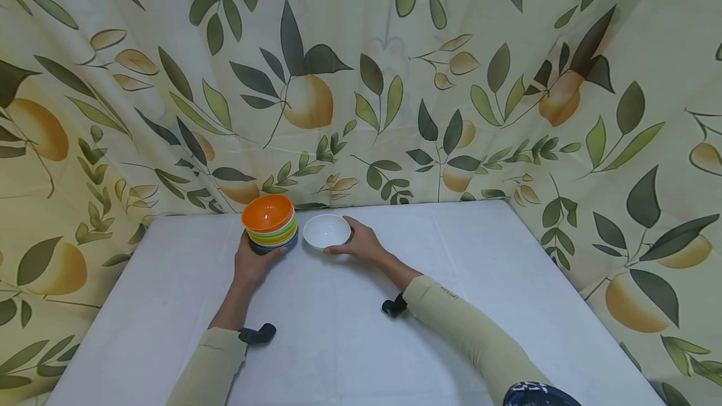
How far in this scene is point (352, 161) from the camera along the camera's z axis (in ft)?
2.087

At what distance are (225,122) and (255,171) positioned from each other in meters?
0.134

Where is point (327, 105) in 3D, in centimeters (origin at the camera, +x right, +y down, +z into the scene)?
(-4.3, -21.3, 52.8)

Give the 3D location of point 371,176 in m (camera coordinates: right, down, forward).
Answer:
(0.056, -0.075, 0.681)

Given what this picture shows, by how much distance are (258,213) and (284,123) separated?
0.225 meters

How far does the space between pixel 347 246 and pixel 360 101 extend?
12.90 inches

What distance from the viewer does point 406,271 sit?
522mm

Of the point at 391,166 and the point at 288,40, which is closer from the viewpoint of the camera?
the point at 288,40

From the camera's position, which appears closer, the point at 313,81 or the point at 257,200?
the point at 313,81

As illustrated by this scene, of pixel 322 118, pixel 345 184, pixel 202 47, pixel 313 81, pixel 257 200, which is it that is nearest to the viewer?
pixel 202 47

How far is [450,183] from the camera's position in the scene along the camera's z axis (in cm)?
73.5

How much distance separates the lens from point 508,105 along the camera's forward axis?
545mm

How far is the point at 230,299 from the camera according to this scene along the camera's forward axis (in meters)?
0.496

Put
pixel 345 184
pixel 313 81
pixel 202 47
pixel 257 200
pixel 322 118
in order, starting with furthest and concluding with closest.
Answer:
pixel 345 184 → pixel 257 200 → pixel 322 118 → pixel 313 81 → pixel 202 47

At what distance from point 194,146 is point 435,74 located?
511 mm

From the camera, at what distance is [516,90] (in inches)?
20.68

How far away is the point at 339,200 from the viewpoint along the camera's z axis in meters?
0.743

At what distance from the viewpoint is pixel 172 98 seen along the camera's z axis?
0.489 metres

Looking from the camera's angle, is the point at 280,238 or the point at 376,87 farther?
the point at 280,238

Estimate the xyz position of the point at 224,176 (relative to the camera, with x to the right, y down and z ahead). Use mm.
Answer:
(-289, -70, 627)

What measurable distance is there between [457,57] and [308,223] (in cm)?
48.4

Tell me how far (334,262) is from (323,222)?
11.0 cm

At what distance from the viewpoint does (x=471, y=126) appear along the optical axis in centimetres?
60.7
